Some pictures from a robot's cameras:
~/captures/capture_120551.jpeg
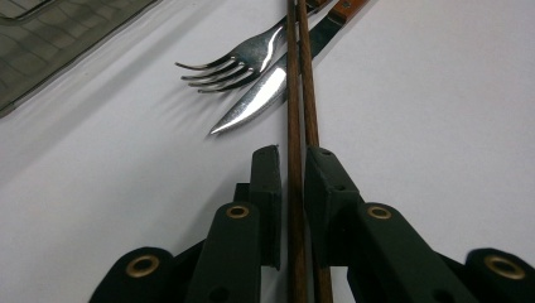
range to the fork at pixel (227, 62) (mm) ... 149
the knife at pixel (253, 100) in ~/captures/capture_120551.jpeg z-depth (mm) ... 137
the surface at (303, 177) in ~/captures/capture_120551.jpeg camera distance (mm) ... 106
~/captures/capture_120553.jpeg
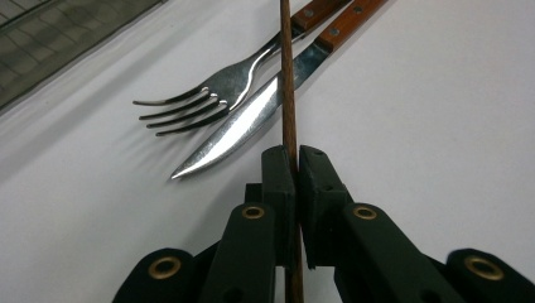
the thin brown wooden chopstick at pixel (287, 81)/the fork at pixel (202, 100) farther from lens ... fork
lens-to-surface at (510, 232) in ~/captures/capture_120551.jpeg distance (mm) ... 116
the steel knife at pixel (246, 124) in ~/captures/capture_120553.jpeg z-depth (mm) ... 131
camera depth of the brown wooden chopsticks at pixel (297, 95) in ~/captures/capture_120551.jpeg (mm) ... 139
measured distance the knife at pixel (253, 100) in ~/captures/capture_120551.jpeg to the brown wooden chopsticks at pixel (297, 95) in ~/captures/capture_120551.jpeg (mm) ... 23
